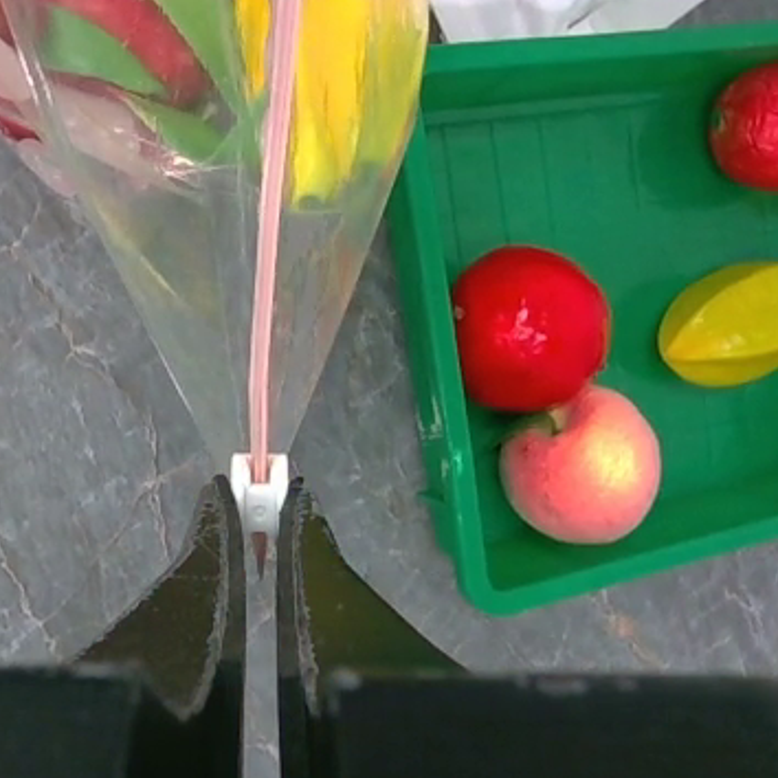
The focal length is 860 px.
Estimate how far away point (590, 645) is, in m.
0.463
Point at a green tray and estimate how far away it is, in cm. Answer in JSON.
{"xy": [561, 146], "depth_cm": 44.0}
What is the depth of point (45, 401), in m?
0.381
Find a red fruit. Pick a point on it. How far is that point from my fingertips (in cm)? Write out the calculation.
Where the fingertips would meet: at (266, 511), depth ≈ 14.9 cm
Red fruit: at (532, 317), depth ≈ 36.4 cm
Forward = object depth - fingertip depth = 36.4 - 14.9 = 21.5 cm
Right of the fingertips ≈ 11.0 cm
Down from the fingertips ≈ -5.2 cm
Total distance = sqrt(forward^2 + right^2 + down^2) = sqrt(21.5^2 + 11.0^2 + (-5.2)^2) = 24.7 cm
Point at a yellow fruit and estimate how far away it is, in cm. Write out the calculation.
Position in the image: (743, 321)
Edges: (725, 269), (775, 370)
Span in pixels = sqrt((775 - 725)^2 + (370 - 269)^2) = 113 px
True span ≈ 5.7 cm
Distance = focal length * true span / span in pixels = 860 * 5.7 / 113 = 43.4 cm
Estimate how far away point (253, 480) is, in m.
0.141
